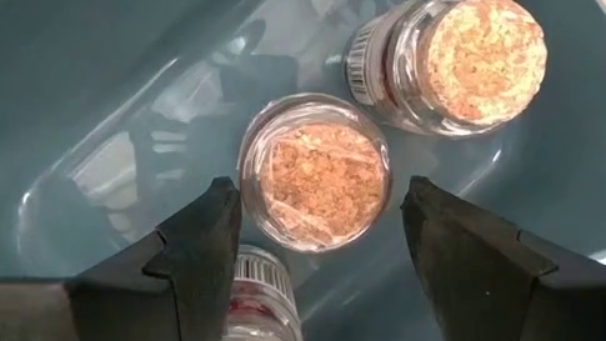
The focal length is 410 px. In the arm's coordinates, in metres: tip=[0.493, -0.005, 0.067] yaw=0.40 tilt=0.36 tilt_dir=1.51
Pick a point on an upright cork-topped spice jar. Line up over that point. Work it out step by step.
Upright cork-topped spice jar: pixel (314, 168)
Where the gripper would land: (321, 199)
Offset right in the picture ≈ -0.006 m
Offset up in the picture ≈ 0.011 m
Picture right, in the arm's axes = (cos(yaw), sin(yaw)) = (cos(0.40), sin(0.40)) = (0.921, 0.389)
Picture up, in the arm's axes = (-sin(yaw), cos(yaw)) = (-0.389, 0.921)
Move = offset right × picture right + offset up × picture up = -0.006 × (0.921, 0.389) + 0.011 × (-0.389, 0.921) = (-0.010, 0.008) m
Goal = tip + move = (0.493, -0.005) + (-0.010, 0.008) = (0.483, 0.003) m
Distance to move = √((-0.010)² + 0.008²) = 0.013 m
Lined up before the move (within 0.02 m)? 0.013 < 0.02, so yes
